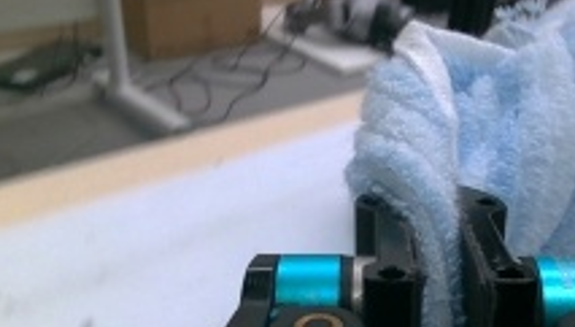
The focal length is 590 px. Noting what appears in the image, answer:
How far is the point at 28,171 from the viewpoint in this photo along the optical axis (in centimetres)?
164.4

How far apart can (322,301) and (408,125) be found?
0.047 meters

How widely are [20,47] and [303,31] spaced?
3.636 ft

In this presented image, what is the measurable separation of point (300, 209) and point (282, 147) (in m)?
0.076

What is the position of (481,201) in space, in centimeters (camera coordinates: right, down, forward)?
(3.7, 0.7, 10.9)

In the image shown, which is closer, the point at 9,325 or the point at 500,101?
the point at 500,101

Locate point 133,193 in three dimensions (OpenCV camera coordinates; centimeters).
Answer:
(-8.5, 1.7, 34.5)

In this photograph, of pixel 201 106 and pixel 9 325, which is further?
pixel 201 106

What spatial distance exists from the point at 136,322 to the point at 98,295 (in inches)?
1.05

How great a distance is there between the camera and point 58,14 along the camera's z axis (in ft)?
6.003

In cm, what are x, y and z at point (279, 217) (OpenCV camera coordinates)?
(-0.4, 3.0, 32.6)

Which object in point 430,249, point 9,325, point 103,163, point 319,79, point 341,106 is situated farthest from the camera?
point 319,79

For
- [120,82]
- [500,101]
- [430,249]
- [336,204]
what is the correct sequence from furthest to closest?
[120,82] > [336,204] > [500,101] > [430,249]

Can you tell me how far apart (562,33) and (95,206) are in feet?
0.851

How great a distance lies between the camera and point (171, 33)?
7.844 feet

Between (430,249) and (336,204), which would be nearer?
(430,249)

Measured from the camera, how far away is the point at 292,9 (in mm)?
2696

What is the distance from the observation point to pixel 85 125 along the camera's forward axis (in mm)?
1893

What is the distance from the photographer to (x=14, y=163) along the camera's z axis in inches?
66.01

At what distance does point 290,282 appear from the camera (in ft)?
0.283

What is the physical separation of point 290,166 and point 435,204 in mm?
282

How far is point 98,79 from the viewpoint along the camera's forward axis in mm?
2071

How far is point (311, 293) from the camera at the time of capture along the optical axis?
8.5cm
